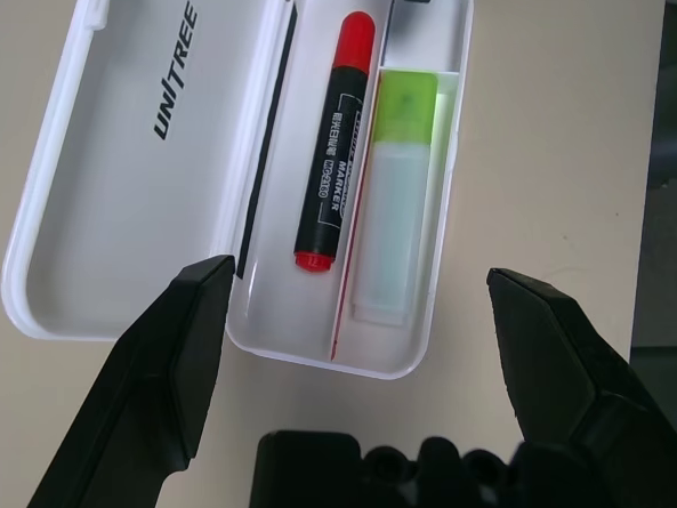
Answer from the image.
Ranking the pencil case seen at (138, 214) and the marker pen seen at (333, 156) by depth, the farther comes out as the marker pen.
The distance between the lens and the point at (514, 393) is 0.104 metres.
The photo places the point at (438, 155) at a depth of 0.205 metres.
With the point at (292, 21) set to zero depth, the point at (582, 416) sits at -0.147 metres.
